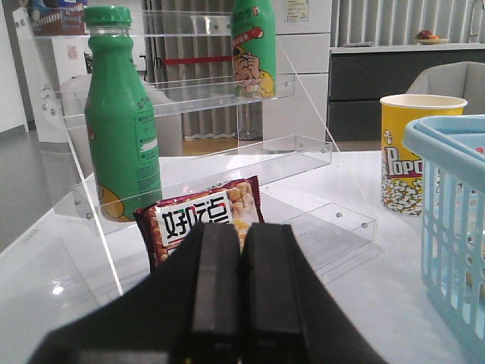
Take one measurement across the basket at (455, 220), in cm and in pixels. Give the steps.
Real size ≈ 20.9 cm
Edges: (444, 115), (444, 320)
Apparent size = 320 - 115 = 205 px
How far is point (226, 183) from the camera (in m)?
0.41
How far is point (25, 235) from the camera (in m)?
0.57
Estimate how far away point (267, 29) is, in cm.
51.7
